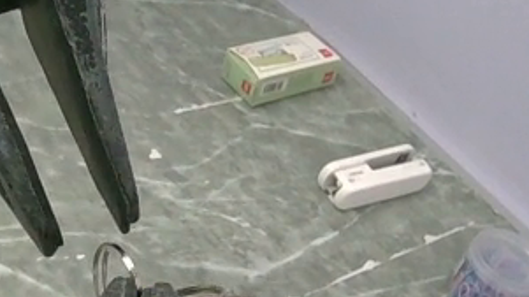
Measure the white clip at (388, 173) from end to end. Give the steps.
Physical size: about 10.1 cm
Edge pixels: (323, 189), (428, 164)
Size in the image = sqrt((428 - 323)^2 + (189 - 164)^2) = 108 px
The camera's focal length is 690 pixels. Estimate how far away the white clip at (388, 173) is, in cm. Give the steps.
Distance = focal length * physical size / size in the image = 690 * 10.1 / 108 = 64.5 cm
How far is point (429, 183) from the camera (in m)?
0.652
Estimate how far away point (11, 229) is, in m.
0.533
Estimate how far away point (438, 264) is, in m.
0.583
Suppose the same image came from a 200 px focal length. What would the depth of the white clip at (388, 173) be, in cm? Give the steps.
Distance = focal length * physical size / size in the image = 200 * 10.1 / 108 = 18.7 cm
